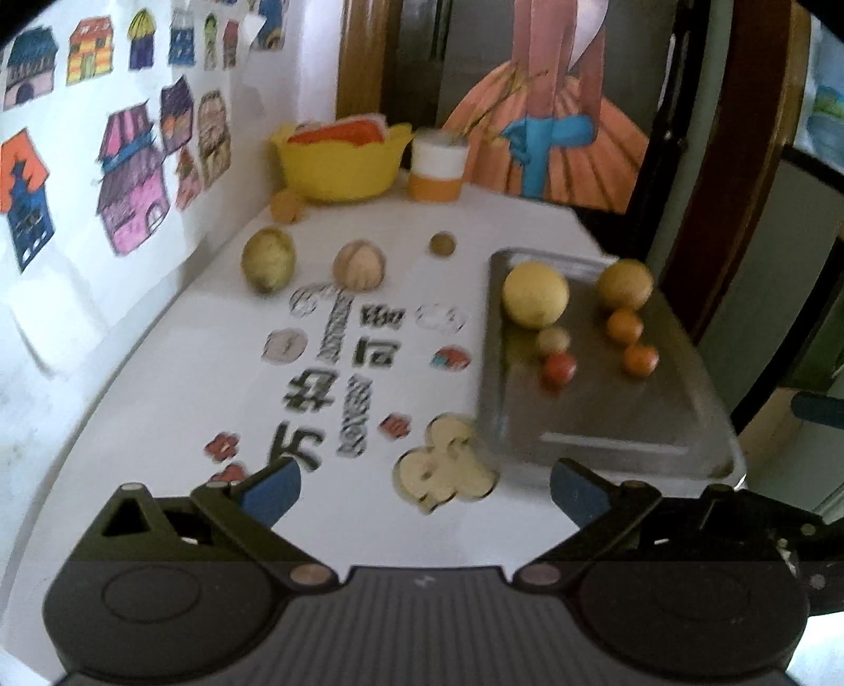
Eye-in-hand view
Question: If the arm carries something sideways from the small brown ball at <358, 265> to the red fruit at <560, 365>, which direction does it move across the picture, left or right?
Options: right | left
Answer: right

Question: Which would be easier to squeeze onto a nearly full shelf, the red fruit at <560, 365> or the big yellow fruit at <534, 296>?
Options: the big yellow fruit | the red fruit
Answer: the red fruit

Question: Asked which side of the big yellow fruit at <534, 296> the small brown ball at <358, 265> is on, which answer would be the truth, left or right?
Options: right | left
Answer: left

